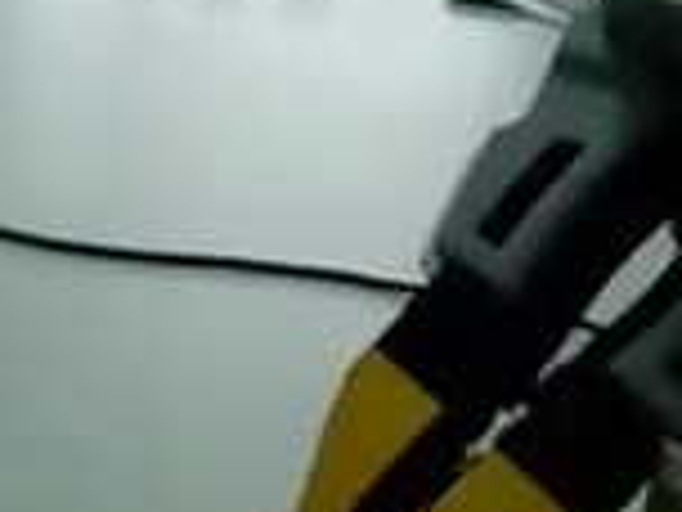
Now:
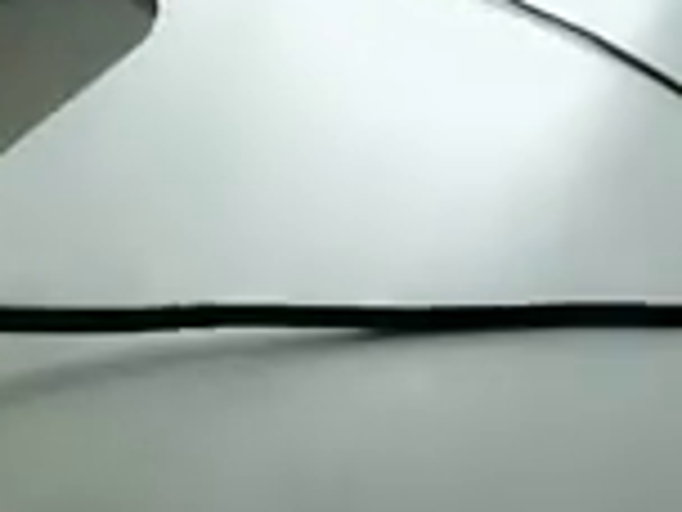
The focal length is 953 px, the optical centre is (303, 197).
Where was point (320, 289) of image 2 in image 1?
out of view
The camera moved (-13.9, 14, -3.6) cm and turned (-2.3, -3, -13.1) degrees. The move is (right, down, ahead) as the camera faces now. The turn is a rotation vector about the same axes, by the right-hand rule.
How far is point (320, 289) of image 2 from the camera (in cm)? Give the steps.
In image 1: out of view, so can't triangulate
Estimated depth: about 25.5 cm
